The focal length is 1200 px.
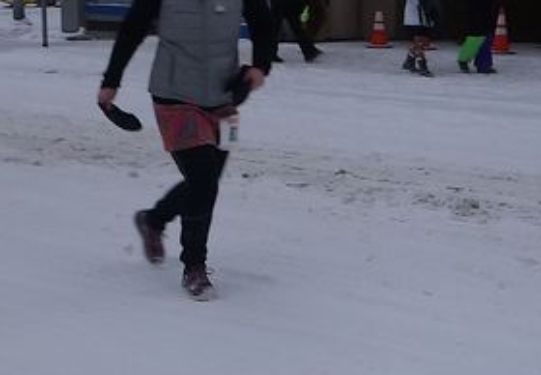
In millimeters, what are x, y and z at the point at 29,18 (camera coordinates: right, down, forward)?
(-5661, -3979, 27956)

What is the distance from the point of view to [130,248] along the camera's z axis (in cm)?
690

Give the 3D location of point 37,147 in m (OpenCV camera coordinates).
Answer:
(-1.98, -0.34, 10.12)

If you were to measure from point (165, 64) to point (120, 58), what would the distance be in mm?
248

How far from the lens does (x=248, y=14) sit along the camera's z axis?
20.1 ft

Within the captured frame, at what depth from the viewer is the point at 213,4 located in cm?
593

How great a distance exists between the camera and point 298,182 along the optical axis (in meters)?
8.61

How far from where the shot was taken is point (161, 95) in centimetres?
601

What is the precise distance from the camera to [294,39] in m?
18.5

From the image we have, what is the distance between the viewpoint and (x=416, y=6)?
14866mm

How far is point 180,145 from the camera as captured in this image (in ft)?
19.6

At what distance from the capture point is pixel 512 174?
882 cm

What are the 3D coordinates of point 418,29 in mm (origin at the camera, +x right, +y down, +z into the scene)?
(1843, -1966, 14914)
